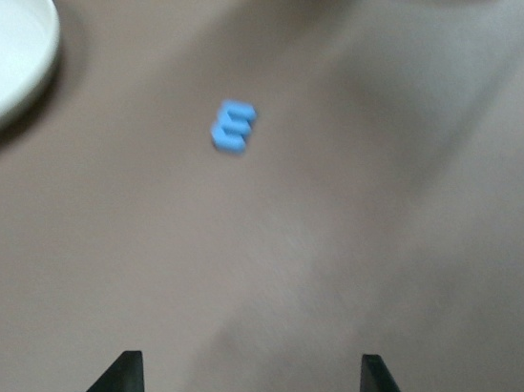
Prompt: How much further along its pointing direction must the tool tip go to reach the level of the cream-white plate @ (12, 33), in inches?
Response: around 5.9 inches

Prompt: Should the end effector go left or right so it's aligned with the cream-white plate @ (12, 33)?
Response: left

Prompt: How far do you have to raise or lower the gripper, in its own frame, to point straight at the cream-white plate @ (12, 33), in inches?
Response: 8.3 inches up

